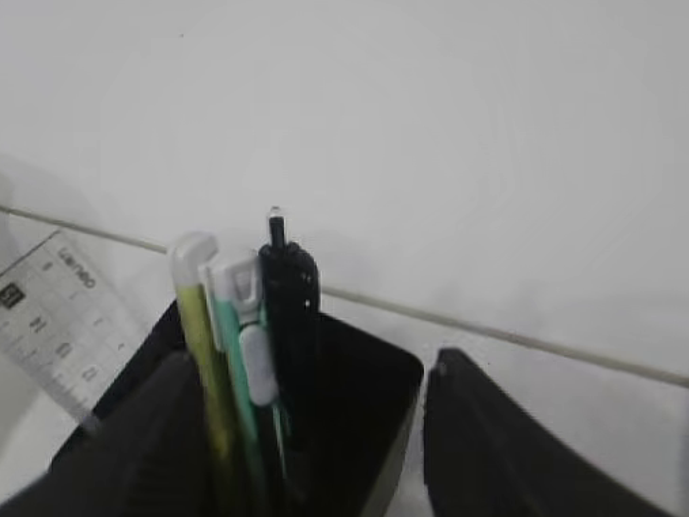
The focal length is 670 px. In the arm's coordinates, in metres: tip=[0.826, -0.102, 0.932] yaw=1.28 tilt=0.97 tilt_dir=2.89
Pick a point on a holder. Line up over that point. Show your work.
Holder: at (356, 472)
Spot straight below the gripper: (323, 466)
Error right in the picture ~ 0.009 m
Error up in the picture ~ -0.003 m
Picture right, in the arm's axes = (cos(yaw), sin(yaw)) = (cos(1.28), sin(1.28)) = (0.287, 0.958)
Picture up, in the arm's axes = (-sin(yaw), cos(yaw)) = (-0.958, 0.287)
Move = error right * picture right + error up * picture up = 0.009 * (0.287, 0.958) + (-0.003) * (-0.958, 0.287) = (0.005, 0.008) m
New position = tip + move = (0.826, -0.102) + (0.005, 0.008) = (0.831, -0.094) m
Distance to move = sqrt(0.005**2 + 0.008**2) = 0.009 m
Lined up before moving (within 0.02 m)? 0.009 < 0.02, so yes
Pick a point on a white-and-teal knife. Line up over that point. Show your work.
White-and-teal knife: at (242, 336)
Spot straight below the gripper: (323, 466)
Error right in the picture ~ -0.022 m
Error up in the picture ~ 0.030 m
Picture right, in the arm's axes = (cos(yaw), sin(yaw)) = (cos(1.28), sin(1.28)) = (0.287, 0.958)
Picture up, in the arm's axes = (-sin(yaw), cos(yaw)) = (-0.958, 0.287)
Move = error right * picture right + error up * picture up = -0.022 * (0.287, 0.958) + 0.030 * (-0.958, 0.287) = (-0.035, -0.012) m
New position = tip + move = (0.826, -0.102) + (-0.035, -0.012) = (0.791, -0.114) m
Distance to move = sqrt((-0.035)**2 + (-0.012)**2) = 0.037 m
Lined up before moving (within 0.02 m)? 0.037 >= 0.02, so no
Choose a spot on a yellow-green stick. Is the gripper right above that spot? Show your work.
Yellow-green stick: at (197, 336)
Spot straight below the gripper: (323, 466)
Error right in the picture ~ -0.035 m
Error up in the picture ~ 0.032 m
Picture right, in the arm's axes = (cos(yaw), sin(yaw)) = (cos(1.28), sin(1.28)) = (0.287, 0.958)
Picture up, in the arm's axes = (-sin(yaw), cos(yaw)) = (-0.958, 0.287)
Move = error right * picture right + error up * picture up = -0.035 * (0.287, 0.958) + 0.032 * (-0.958, 0.287) = (-0.041, -0.024) m
New position = tip + move = (0.826, -0.102) + (-0.041, -0.024) = (0.785, -0.126) m
Distance to move = sqrt((-0.041)**2 + (-0.024)**2) = 0.048 m
Lined up (within 0.02 m)? 0.048 >= 0.02, so no
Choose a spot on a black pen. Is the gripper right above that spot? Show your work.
Black pen: at (291, 297)
Spot straight below the gripper: (323, 466)
Error right in the picture ~ -0.007 m
Error up in the picture ~ 0.038 m
Picture right, in the arm's axes = (cos(yaw), sin(yaw)) = (cos(1.28), sin(1.28)) = (0.287, 0.958)
Picture up, in the arm's axes = (-sin(yaw), cos(yaw)) = (-0.958, 0.287)
Move = error right * picture right + error up * picture up = -0.007 * (0.287, 0.958) + 0.038 * (-0.958, 0.287) = (-0.038, 0.004) m
New position = tip + move = (0.826, -0.102) + (-0.038, 0.004) = (0.788, -0.098) m
Distance to move = sqrt((-0.038)**2 + 0.004**2) = 0.038 m
Lined up (within 0.02 m)? 0.038 >= 0.02, so no
